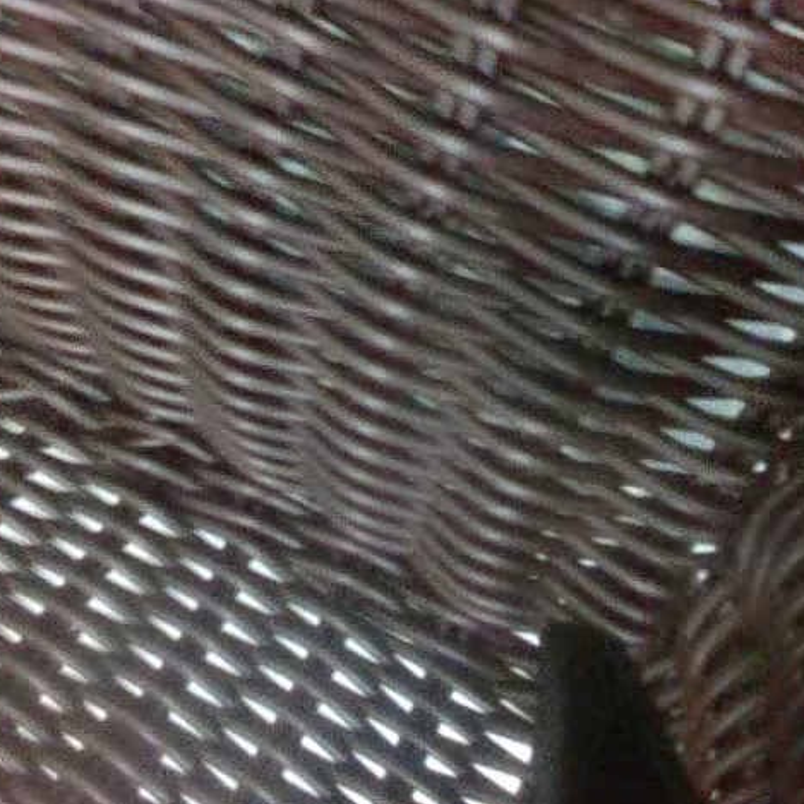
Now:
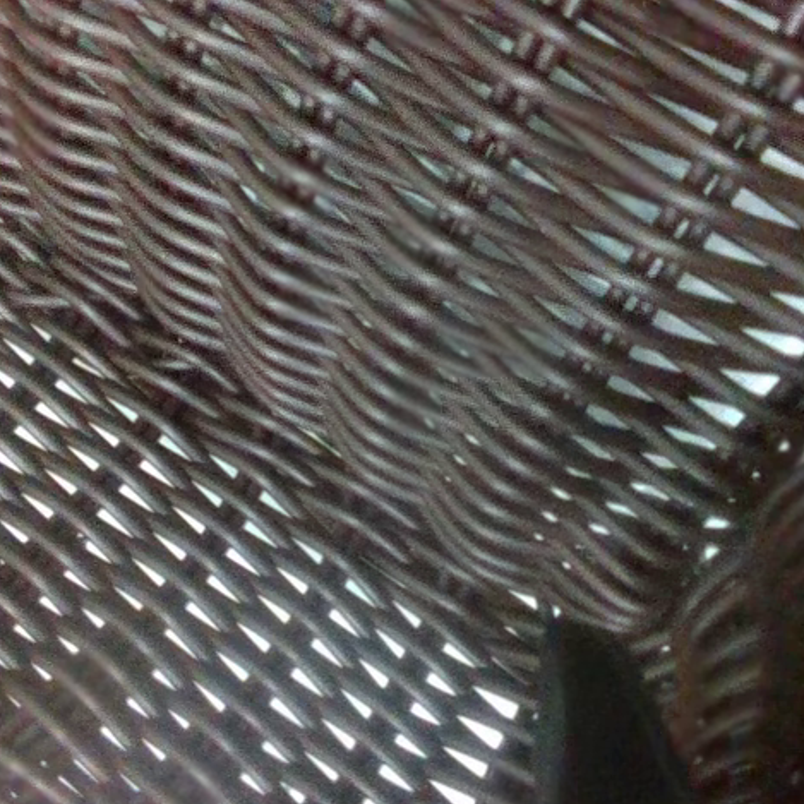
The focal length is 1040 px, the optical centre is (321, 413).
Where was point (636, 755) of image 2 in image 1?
on the gripper
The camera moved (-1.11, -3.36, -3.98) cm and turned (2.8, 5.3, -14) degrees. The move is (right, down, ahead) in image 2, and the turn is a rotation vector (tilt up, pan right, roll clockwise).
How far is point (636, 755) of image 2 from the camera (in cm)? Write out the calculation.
Match in image 1: it moves with the camera, so can't triangulate
Depth ≈ 9.3 cm
